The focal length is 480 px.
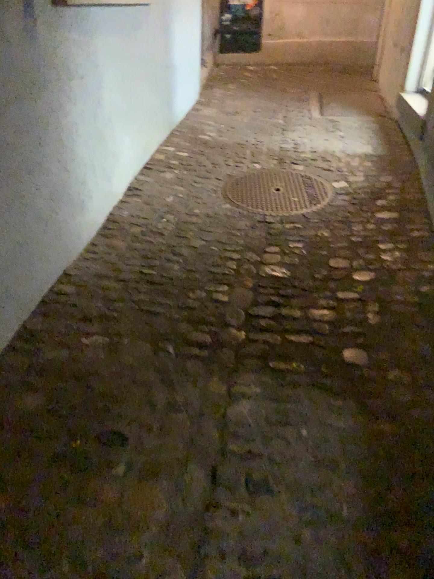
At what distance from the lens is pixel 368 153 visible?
362 centimetres

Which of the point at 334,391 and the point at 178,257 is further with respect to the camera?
the point at 178,257

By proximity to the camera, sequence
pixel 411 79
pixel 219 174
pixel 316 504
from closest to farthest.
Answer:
pixel 316 504, pixel 219 174, pixel 411 79

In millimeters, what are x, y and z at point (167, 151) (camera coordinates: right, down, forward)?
(-364, -982, 3568)

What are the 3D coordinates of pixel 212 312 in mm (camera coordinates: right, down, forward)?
(-15, 121, 2008)

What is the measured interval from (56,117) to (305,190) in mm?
1652

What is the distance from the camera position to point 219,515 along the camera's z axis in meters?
1.27

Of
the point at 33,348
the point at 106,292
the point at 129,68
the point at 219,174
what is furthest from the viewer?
the point at 219,174

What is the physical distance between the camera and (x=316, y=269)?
230cm

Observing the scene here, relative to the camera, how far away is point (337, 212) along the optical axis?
111 inches

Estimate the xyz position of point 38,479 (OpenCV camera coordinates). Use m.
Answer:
(-0.50, 0.56, 1.35)

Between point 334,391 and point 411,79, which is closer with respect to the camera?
point 334,391

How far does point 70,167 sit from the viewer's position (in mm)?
2201

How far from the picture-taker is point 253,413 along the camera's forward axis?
156 centimetres

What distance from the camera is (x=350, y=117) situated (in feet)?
14.6

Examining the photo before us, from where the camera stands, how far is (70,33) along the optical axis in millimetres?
2143

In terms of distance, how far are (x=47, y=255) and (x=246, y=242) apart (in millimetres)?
1011

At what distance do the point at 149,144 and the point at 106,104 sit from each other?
0.87 meters

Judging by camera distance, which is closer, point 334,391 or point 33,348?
point 334,391

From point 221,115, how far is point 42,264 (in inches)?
117

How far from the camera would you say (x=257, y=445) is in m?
1.46

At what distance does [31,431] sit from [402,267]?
174 cm

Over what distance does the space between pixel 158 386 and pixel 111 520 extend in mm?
485
